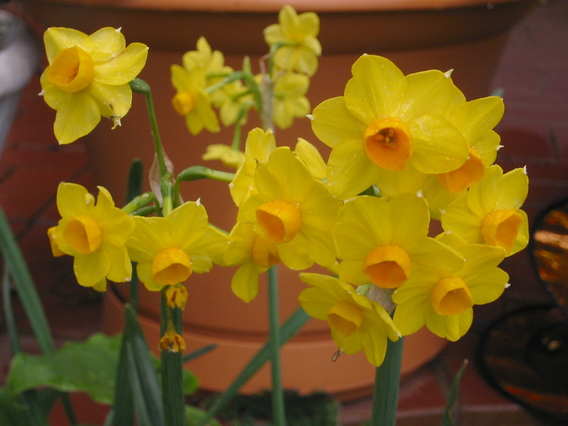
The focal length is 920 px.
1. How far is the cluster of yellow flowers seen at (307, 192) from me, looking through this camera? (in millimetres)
I'd say 206 mm.
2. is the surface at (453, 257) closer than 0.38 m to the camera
yes
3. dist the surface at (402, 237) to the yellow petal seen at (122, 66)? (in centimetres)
I'd say 7.8 cm.
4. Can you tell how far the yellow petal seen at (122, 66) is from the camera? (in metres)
Approximately 0.219 m.
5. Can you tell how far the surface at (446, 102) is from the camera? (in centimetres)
It's about 19.9 cm away.
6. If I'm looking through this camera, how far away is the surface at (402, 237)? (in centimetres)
Its depth is about 20.4 cm.
